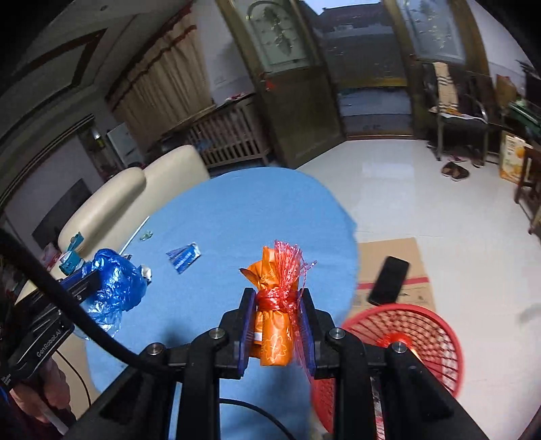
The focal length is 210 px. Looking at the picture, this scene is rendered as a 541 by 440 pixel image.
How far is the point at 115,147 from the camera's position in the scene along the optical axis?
9.540ft

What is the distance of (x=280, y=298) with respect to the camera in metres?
0.107

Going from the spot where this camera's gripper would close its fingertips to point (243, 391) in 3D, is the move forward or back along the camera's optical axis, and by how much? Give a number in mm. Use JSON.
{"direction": "forward", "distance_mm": 82}

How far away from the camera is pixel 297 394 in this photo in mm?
196

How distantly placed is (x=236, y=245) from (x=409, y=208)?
4.228ft

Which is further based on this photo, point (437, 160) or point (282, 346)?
point (437, 160)

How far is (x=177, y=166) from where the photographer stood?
3.300 feet

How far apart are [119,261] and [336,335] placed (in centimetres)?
16.3

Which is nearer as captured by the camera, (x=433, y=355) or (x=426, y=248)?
(x=433, y=355)

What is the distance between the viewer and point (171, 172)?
0.984 m

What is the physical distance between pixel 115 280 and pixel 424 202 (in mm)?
1629

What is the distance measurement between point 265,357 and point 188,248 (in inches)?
17.08

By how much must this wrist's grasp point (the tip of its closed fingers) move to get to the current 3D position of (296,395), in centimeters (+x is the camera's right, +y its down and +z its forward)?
(2.6, 15.2, 6.5)

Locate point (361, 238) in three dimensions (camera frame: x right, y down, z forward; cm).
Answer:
(53.4, 0.1, 117.1)

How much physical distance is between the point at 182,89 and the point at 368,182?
298.9cm

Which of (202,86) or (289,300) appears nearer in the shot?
(289,300)

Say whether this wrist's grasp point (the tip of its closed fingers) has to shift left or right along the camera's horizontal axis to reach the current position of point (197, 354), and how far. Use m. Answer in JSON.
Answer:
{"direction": "left", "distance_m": 0.028}

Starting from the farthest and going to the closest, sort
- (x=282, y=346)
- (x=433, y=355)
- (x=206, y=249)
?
(x=206, y=249)
(x=433, y=355)
(x=282, y=346)

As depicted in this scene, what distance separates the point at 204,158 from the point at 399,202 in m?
2.417

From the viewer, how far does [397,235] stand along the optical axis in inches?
42.57

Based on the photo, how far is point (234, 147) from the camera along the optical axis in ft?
7.525

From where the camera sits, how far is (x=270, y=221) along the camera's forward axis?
0.458m

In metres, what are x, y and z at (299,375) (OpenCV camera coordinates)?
(0.032, 0.169, 0.213)

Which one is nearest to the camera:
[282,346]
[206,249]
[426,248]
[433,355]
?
[282,346]

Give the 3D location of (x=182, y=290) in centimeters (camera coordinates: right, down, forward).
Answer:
(-18.3, 10.7, 38.1)

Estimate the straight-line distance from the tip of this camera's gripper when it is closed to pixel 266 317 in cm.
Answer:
2.7

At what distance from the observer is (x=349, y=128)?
2.418 metres
